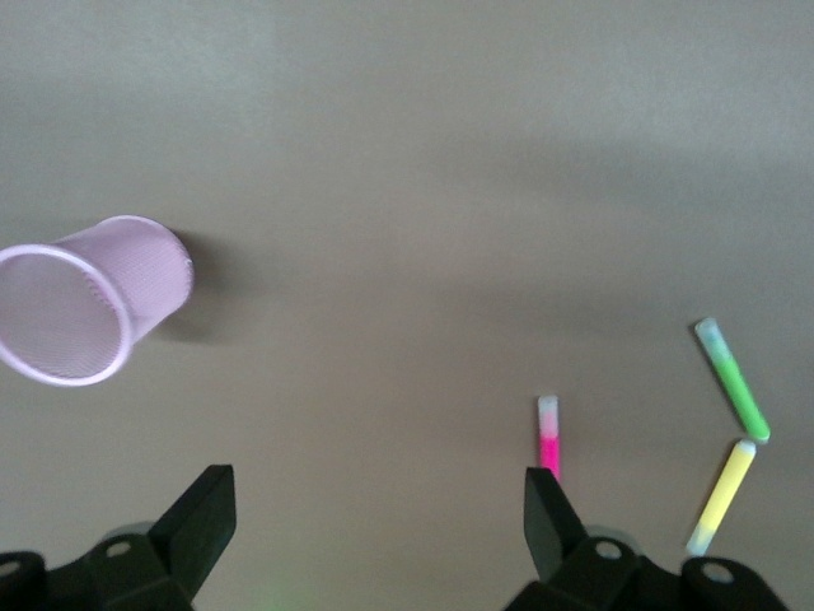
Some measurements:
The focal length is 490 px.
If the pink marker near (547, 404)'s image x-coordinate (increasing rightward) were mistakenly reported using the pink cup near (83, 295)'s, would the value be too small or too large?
Too small
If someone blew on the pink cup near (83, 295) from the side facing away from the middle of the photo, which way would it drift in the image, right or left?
Right
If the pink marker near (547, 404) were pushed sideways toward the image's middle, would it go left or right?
Left
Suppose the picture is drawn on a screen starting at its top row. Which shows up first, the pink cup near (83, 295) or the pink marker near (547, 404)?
The pink cup
